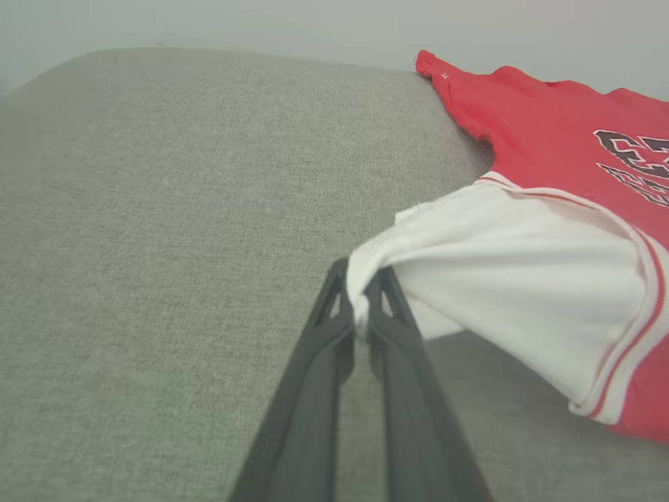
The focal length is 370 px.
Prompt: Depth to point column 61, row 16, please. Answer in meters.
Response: approximately 0.582 m

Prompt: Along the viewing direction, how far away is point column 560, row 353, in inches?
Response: approximately 4.7 in

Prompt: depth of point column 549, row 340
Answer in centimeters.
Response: approximately 11.7 cm

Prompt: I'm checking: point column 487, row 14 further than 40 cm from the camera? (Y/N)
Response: Y

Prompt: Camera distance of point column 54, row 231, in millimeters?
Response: approximately 222 mm

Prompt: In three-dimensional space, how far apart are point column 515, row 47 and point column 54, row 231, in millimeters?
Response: approximately 609 mm

